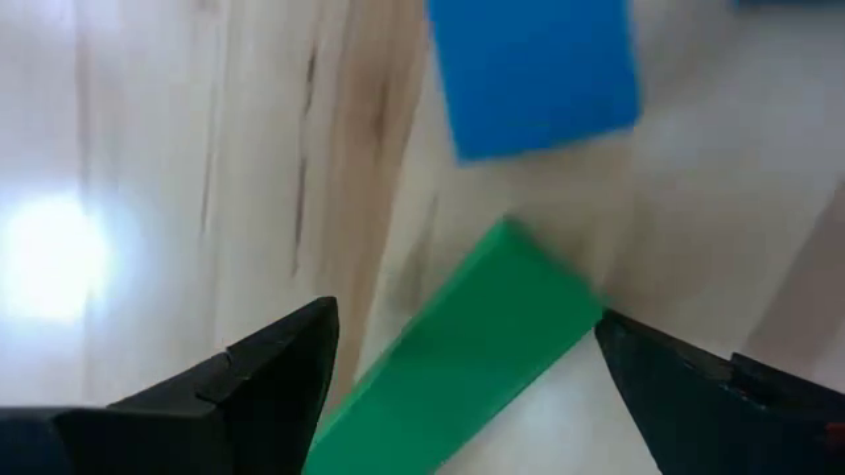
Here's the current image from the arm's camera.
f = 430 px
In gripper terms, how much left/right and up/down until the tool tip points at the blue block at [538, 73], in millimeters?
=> Right 7 millimetres, up 57 millimetres
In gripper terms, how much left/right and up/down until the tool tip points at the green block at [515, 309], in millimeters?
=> Right 11 millimetres, up 6 millimetres
